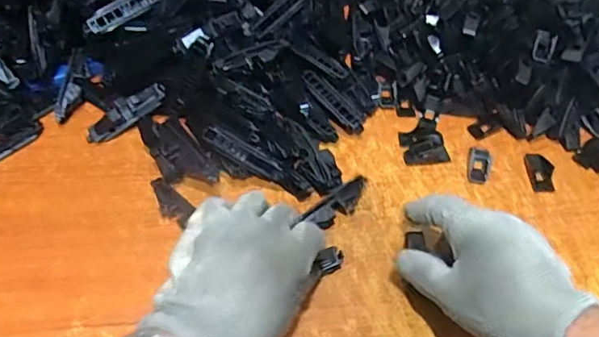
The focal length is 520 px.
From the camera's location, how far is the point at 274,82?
49.6cm

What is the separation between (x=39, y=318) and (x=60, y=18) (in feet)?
0.908

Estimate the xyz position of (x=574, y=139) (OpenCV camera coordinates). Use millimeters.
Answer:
(261, -27, 497)

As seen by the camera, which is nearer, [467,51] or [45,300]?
[45,300]

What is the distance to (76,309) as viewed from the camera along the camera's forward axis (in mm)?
384

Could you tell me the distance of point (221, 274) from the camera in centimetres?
31.9

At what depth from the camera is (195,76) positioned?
47.4cm

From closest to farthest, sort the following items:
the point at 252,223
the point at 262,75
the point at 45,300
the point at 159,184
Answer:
the point at 252,223 < the point at 45,300 < the point at 159,184 < the point at 262,75

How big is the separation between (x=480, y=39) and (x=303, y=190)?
252 mm

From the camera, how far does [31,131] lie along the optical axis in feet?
1.586

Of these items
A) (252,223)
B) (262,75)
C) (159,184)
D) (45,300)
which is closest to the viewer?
(252,223)

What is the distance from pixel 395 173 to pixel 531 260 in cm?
16.5

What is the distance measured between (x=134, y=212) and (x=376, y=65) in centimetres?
28.0

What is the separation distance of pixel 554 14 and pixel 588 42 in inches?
1.70

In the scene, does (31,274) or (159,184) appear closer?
(31,274)

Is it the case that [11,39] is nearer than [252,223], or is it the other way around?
[252,223]

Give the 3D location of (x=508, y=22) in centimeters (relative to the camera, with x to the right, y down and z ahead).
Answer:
(20.7, -14.5, 51.7)

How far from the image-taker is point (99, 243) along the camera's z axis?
16.50 inches

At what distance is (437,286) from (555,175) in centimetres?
19.9

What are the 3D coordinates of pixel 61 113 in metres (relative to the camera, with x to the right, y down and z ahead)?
(-0.223, -0.052, 0.493)

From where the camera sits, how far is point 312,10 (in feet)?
1.763

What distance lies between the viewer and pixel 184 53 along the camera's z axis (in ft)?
1.554

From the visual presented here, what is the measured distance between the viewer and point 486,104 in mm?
519
